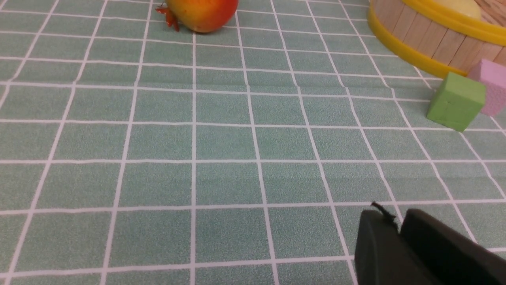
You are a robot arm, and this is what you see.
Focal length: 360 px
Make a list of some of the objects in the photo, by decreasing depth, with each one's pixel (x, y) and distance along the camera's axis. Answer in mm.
1. wooden basket: [438, 40], 358 mm
2. green block: [459, 99], 304 mm

